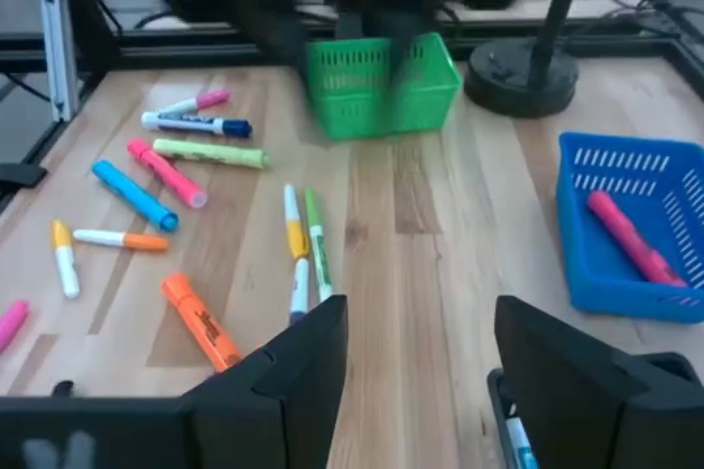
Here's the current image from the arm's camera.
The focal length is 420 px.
| TCP centering move for the all-orange marker seen at (202, 325) | left 5 inches / down 4 inches |
| gripper-closest of the green marker seen at (316, 227) and the blue bin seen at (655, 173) | the green marker |
| the red marker seen at (655, 267) separation from fingertips | 11 inches |
